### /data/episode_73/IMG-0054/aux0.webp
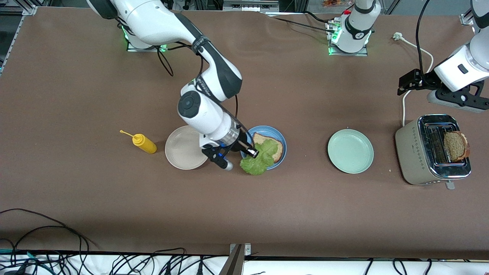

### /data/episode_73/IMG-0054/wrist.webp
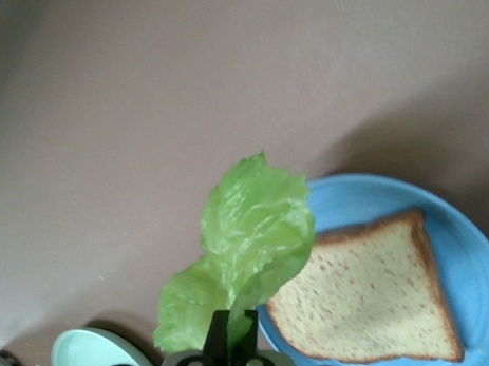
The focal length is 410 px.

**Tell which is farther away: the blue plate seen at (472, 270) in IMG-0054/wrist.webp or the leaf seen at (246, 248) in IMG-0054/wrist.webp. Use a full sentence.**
Of the blue plate seen at (472, 270) in IMG-0054/wrist.webp and the leaf seen at (246, 248) in IMG-0054/wrist.webp, the camera is farther from the blue plate.

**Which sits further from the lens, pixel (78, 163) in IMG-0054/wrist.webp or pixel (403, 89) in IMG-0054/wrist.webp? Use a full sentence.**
Between pixel (403, 89) in IMG-0054/wrist.webp and pixel (78, 163) in IMG-0054/wrist.webp, the one lying at greater depth is pixel (78, 163) in IMG-0054/wrist.webp.

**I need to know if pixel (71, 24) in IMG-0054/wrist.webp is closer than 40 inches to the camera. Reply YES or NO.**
YES

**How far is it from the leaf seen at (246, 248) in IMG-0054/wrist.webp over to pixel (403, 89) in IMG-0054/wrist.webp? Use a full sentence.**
The vector from the leaf seen at (246, 248) in IMG-0054/wrist.webp to pixel (403, 89) in IMG-0054/wrist.webp has a length of 6.9 inches.

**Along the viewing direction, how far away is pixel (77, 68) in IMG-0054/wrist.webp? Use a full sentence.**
The image puts pixel (77, 68) in IMG-0054/wrist.webp at a depth of 16.6 inches.

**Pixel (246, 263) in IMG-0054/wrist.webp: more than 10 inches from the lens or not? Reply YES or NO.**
NO

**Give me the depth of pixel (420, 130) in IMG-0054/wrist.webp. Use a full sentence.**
The depth of pixel (420, 130) in IMG-0054/wrist.webp is 10.9 inches.

